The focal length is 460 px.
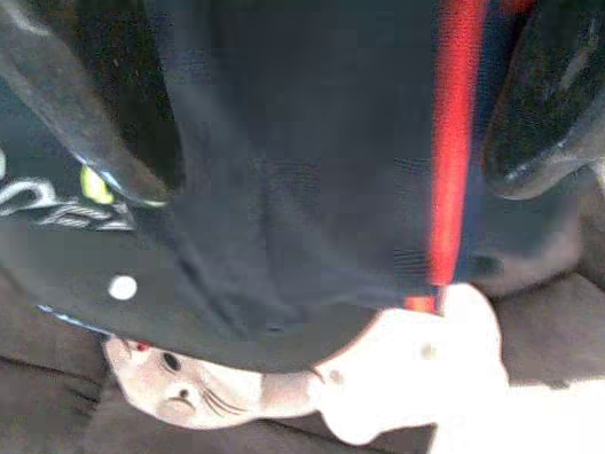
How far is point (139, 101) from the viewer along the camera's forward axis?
7.6cm

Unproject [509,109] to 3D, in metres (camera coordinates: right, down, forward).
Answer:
(0.040, -0.023, 0.086)

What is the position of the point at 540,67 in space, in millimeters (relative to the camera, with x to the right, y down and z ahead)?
(41, -27, 75)

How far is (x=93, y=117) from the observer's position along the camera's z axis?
66 mm

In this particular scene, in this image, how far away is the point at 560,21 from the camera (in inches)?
2.71

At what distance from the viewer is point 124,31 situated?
0.069m

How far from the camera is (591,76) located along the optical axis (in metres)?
0.066

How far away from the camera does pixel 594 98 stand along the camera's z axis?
67 millimetres

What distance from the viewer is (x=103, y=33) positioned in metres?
0.063

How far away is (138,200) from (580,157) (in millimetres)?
82

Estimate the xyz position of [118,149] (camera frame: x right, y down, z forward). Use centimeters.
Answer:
(-3.0, -1.3, 7.4)

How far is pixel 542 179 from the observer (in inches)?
3.32

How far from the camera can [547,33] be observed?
71mm
